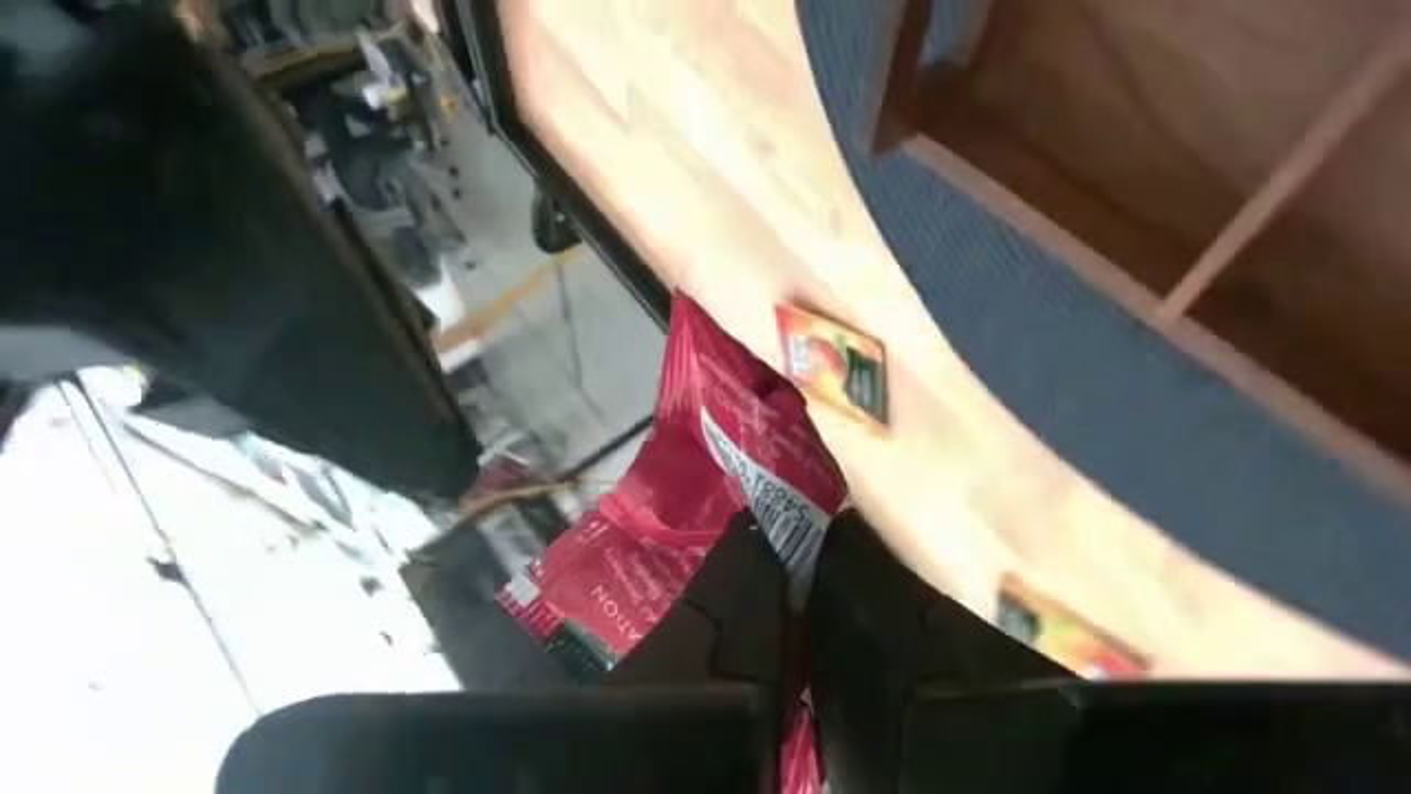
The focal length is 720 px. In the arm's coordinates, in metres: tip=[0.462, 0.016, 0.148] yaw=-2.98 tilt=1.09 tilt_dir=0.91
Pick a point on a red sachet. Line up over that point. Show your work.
Red sachet: pixel (711, 490)
Spot straight below the gripper: (1274, 183)
Offset right in the picture ≈ -0.015 m
Offset up in the picture ≈ -0.011 m
Picture right, in the arm's axes = (cos(yaw), sin(yaw)) = (cos(-2.98), sin(-2.98)) = (-0.987, -0.161)
Picture up, in the arm's axes = (-sin(yaw), cos(yaw)) = (0.161, -0.987)
Move = offset right × picture right + offset up × picture up = -0.015 × (-0.987, -0.161) + (-0.011) × (0.161, -0.987) = (0.013, 0.013) m
Goal = tip + move = (0.462, 0.016) + (0.013, 0.013) = (0.475, 0.029) m
Length of the move = √(0.013² + 0.013²) = 0.018 m
Already lined up (within 0.02 m)? 0.018 < 0.02, so yes
